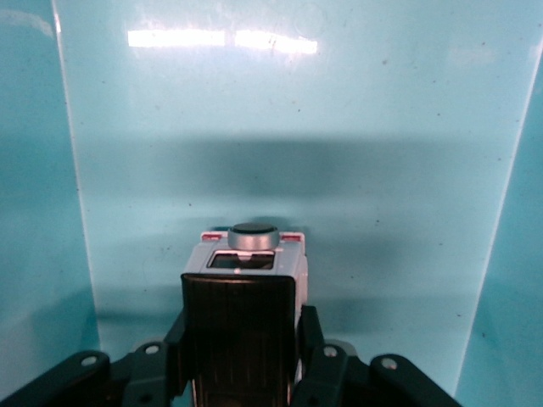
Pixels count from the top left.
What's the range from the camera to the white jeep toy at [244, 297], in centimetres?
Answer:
12.4 centimetres
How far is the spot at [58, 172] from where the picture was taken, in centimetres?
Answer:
15.0 centimetres
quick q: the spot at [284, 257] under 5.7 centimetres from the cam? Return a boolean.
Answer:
false
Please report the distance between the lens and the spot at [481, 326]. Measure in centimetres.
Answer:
18.5 centimetres
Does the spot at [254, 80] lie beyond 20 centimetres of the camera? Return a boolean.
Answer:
false
